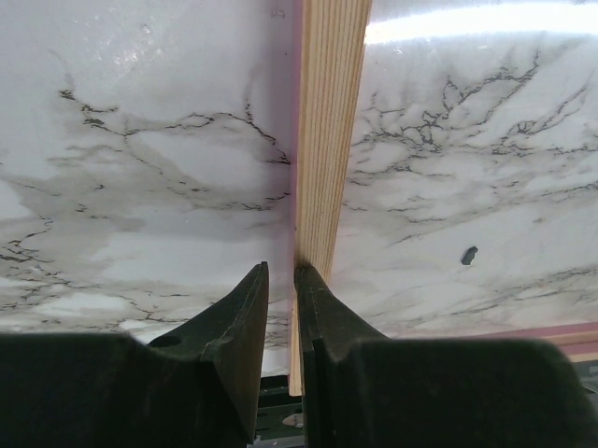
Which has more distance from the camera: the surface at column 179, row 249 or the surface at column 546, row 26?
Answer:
surface at column 179, row 249
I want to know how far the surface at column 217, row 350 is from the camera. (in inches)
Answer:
2.5
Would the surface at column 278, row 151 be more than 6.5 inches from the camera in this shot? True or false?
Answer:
false
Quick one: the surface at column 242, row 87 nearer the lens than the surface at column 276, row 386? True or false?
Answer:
true
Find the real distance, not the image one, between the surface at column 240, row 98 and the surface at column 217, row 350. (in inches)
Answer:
3.1
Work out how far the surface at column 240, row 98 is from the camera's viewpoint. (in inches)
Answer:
4.5
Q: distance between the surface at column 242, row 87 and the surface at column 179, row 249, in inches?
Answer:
3.1
